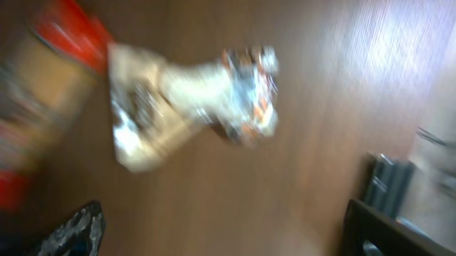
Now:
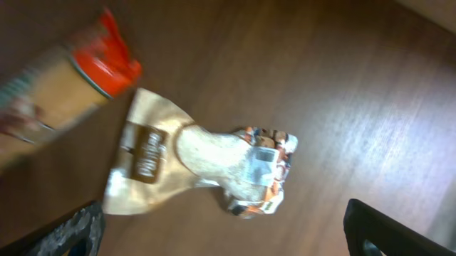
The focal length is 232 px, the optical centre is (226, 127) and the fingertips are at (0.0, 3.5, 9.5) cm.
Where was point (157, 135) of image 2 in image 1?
[140, 84]
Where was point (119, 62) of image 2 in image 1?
[81, 26]
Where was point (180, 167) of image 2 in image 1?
[170, 107]
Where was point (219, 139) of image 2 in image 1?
[197, 70]
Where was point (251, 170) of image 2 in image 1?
[236, 91]
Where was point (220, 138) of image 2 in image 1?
[198, 69]
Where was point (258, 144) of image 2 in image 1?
[236, 64]
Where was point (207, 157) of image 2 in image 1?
[191, 90]
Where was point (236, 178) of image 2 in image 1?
[223, 102]
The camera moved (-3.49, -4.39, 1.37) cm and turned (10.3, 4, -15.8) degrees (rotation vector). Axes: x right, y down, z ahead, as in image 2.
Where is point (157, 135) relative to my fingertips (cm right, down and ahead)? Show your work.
Match in image 1: (140, 84)
Lens distortion: small
With the camera's turn undone = (140, 84) rotated by (-10.3, -4, 15.8) degrees = (133, 101)
Disparity in y = 101 - 135 = -34 px
Pixels from centre = 101 - 127 = -26 px
Depth = (focal length * move down - pixels from centre * move ahead) / disparity = (232 * (-4.39) - (-26) * 1.37) / (-34) = (-1018.48 - (-35.62)) / (-34) = -982.86 / (-34) = 28.9 cm
Right of the camera = (x - centre x) * depth / focal length = (157 - 226) * 28.9 / 232 = -8.6 cm
Down from the camera = (y - centre y) * depth / focal length = (135 - 127) * 28.9 / 232 = 1.0 cm
From the fingertips = (right, down, depth) - fingertips = (-8.6, 1.0, 28.9) - (0.0, 3.5, 9.5) = (-8.6, -2.5, 19.4) cm
Would closing now pinch that exact spot? no
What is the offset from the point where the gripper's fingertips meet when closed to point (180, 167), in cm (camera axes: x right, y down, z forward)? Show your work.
Match in image 1: (170, 107)
Lens distortion: small
With the camera's turn undone = (170, 107) rotated by (-10.3, -4, 15.8) degrees = (155, 131)
Disparity in y = 131 - 167 = -36 px
Pixels from centre = 131 - 127 = 4 px
Depth = (focal length * move down - pixels from centre * move ahead) / disparity = (232 * (-4.39) - 4 * 1.37) / (-36) = (-1018.48 - 5.48) / (-36) = -1023.96 / (-36) = 28.4 cm
Right of the camera = (x - centre x) * depth / focal length = (180 - 226) * 28.4 / 232 = -5.6 cm
Down from the camera = (y - centre y) * depth / focal length = (167 - 127) * 28.4 / 232 = 4.9 cm
From the fingertips = (right, down, depth) - fingertips = (-5.6, 4.9, 28.4) - (0.0, 3.5, 9.5) = (-5.6, 1.4, 18.9) cm
Would closing now pinch that exact spot? no
